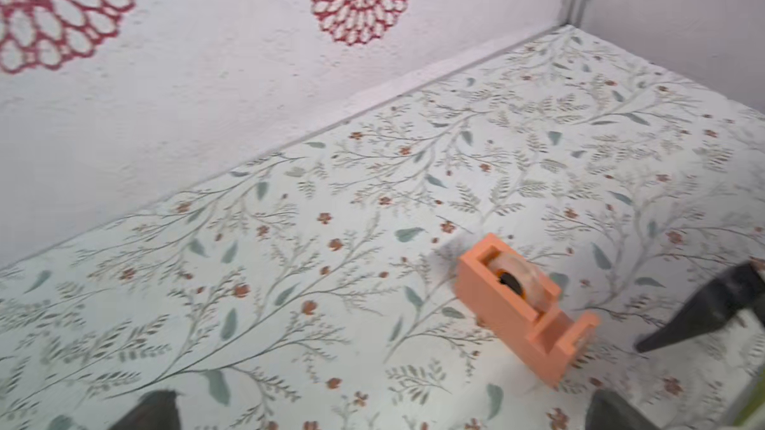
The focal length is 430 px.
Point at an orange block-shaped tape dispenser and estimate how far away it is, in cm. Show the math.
Pixel: (517, 309)
Edge pixels: (497, 335), (545, 275)
Size in pixels = √((545 − 497)² + (335 − 275)²) = 77 px
Physical size ≈ 6.8 cm
Depth = focal length × physical size ÷ size in pixels = 430 × 6.8 ÷ 77 = 38.0 cm
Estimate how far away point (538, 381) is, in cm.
35.8
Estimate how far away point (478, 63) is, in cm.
72.0
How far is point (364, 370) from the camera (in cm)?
36.9
